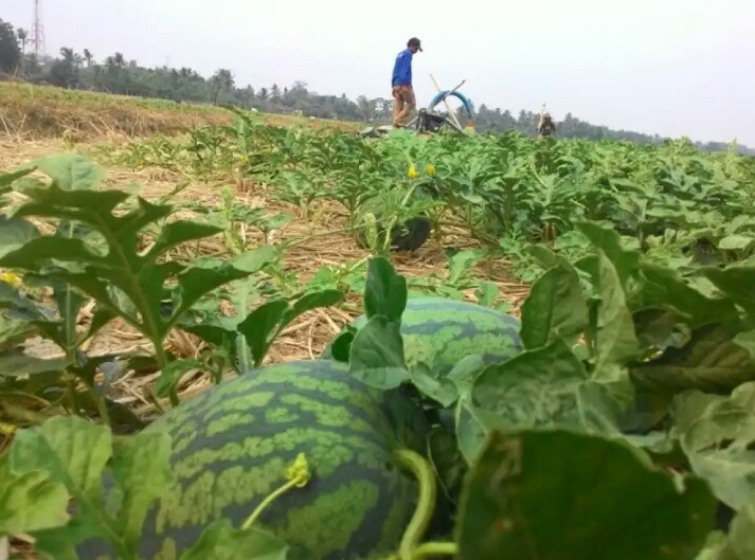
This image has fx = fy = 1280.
> The broad green leaf @ <613, 332> and the small striped watermelon @ <453, 331>: which one is nearer to the camera? Answer in JSON.
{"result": "broad green leaf"}
> how far away is point <19, 311> from the camera in this shot
(Unit: m) Answer in JSON.
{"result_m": 1.50}
> Determine the distance from point <556, 471> to the small striped watermelon @ <453, 331>. (Unit: m) Answer in JSON.
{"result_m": 0.71}
> What's the front-to-back distance from point <556, 471> to point <669, 325>, relative to the camera? (Unit: m) Answer in JSON.
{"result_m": 0.44}
> Not the pixel distance, the real one: how far is point <19, 311> from the broad green leaf @ <613, 332>? (Unit: m) Answer in JSON.
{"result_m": 0.74}
> I want to know how far point <490, 326> is from the camera. (Unit: m) Answer in JSON.
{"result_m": 1.47}
